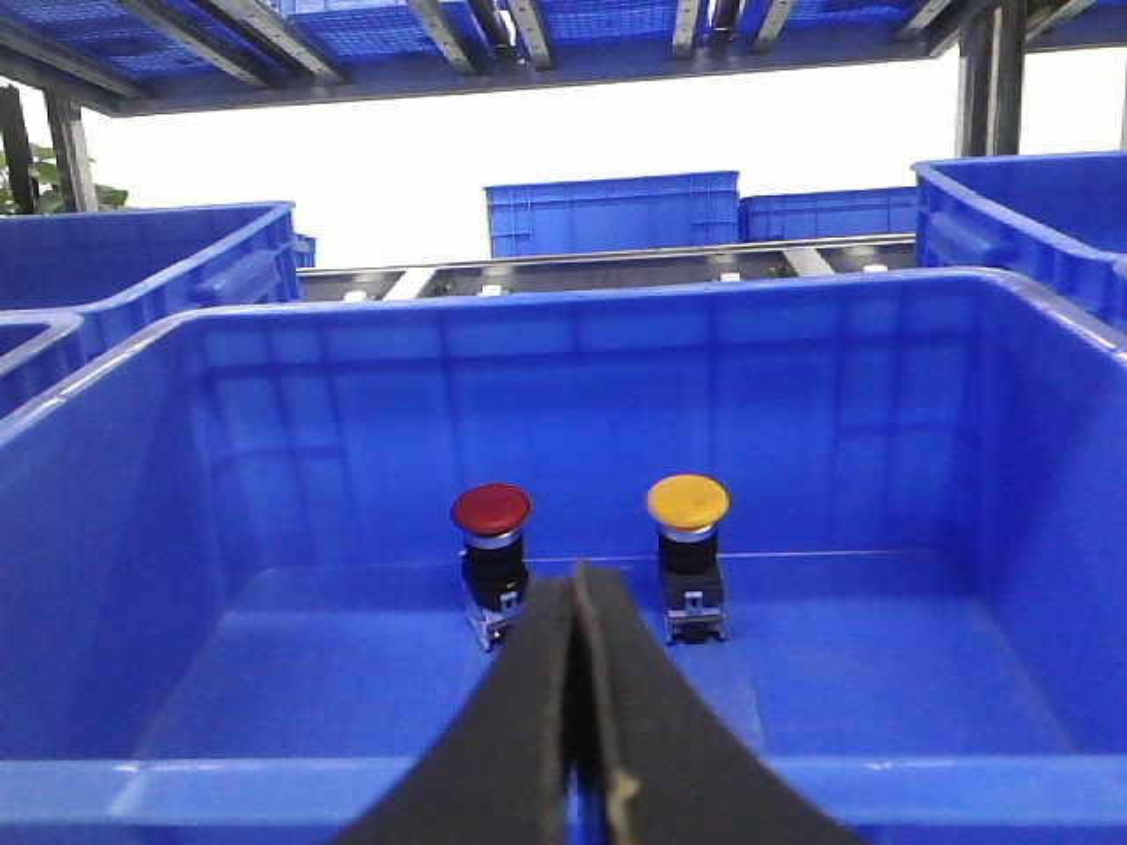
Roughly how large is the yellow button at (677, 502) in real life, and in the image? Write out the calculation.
Actual span ≈ 3.7 cm
Opposite edges: (647, 502), (728, 502)
Span in the image = 728 - 647 = 81 px
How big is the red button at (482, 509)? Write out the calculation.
Actual span ≈ 3.8 cm
Opposite edges: (451, 509), (530, 509)
Span in the image = 530 - 451 = 79 px
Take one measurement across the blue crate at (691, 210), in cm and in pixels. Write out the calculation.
Actual span ≈ 38.5 cm
Opposite edges: (490, 223), (736, 206)
Span in the image = √((736 - 490)² + (223 - 206)²) = 247 px
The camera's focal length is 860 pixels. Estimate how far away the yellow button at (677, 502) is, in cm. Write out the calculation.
Distance from the camera = focal length · actual span / span in the image = 860 · 3.7 / 81 = 39.3 cm
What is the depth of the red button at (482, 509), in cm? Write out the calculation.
Distance from the camera = focal length · actual span / span in the image = 860 · 3.8 / 79 = 41.4 cm
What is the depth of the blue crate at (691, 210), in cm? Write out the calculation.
Distance from the camera = focal length · actual span / span in the image = 860 · 38.5 / 247 = 134.0 cm
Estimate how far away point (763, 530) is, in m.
0.470
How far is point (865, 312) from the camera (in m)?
0.420
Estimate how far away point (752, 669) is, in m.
0.398
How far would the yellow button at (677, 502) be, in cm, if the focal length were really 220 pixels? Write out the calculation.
Distance from the camera = focal length · actual span / span in the image = 220 · 3.7 / 81 = 10.0 cm
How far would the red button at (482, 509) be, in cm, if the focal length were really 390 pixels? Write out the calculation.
Distance from the camera = focal length · actual span / span in the image = 390 · 3.8 / 79 = 18.8 cm
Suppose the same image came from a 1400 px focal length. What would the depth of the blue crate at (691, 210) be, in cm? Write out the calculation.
Distance from the camera = focal length · actual span / span in the image = 1400 · 38.5 / 247 = 218.2 cm
